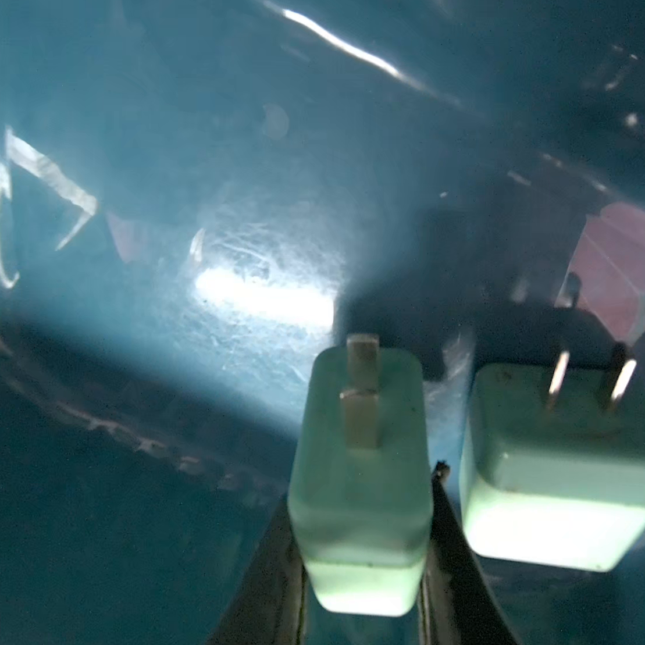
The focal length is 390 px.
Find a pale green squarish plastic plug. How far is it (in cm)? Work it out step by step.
Pixel: (358, 498)
Opposite edges: (293, 469), (429, 479)
Apparent size = √((429 - 293)² + (479 - 469)²) = 136 px
Actual size ≈ 2.7 cm
Depth = focal length × actual size / apparent size = 390 × 2.7 / 136 = 7.7 cm
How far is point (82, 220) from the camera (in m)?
0.103
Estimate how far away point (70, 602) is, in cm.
10.7
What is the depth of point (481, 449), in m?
0.092
